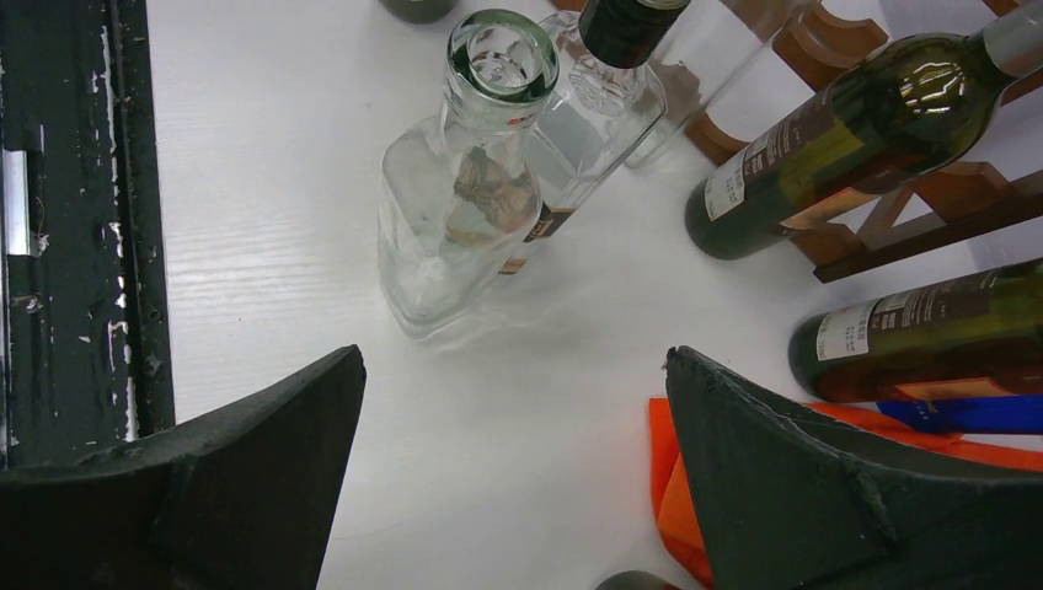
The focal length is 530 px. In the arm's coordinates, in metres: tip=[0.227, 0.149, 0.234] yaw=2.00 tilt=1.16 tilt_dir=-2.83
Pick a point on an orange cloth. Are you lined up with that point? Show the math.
Orange cloth: pixel (672, 497)
Where the gripper would land if it went straight down: (428, 403)
Gap right in the image ≈ 0.156 m
Gap up in the image ≈ -0.059 m
Image right, in the arm's axes = (cos(yaw), sin(yaw)) = (cos(2.00), sin(2.00)) = (-0.416, 0.909)
Image up, in the arm's axes = (-sin(yaw), cos(yaw)) = (-0.909, -0.416)
Move = gap right · image right + gap up · image up = 0.156 · (-0.416, 0.909) + (-0.059) · (-0.909, -0.416) = (-0.011, 0.166) m
Target = tip + move = (0.227, 0.149) + (-0.011, 0.166) = (0.216, 0.315) m
Length of the move = √((-0.011)² + 0.166²) = 0.166 m
Lined up (within 0.02 m)? 0.166 ≥ 0.02, so no
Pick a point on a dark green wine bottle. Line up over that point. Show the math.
Dark green wine bottle: pixel (896, 119)
Where the gripper would land if it went straight down: (428, 403)
Gap right in the image ≈ 0.212 m
Gap up in the image ≈ 0.137 m
Image right, in the arm's axes = (cos(yaw), sin(yaw)) = (cos(2.00), sin(2.00)) = (-0.416, 0.909)
Image up, in the arm's axes = (-sin(yaw), cos(yaw)) = (-0.909, -0.416)
Move = gap right · image right + gap up · image up = 0.212 · (-0.416, 0.909) + 0.137 · (-0.909, -0.416) = (-0.213, 0.136) m
Target = tip + move = (0.227, 0.149) + (-0.213, 0.136) = (0.014, 0.285) m
Length of the move = √((-0.213)² + 0.136²) = 0.253 m
Lined up already (within 0.02 m)? 0.253 ≥ 0.02, so no
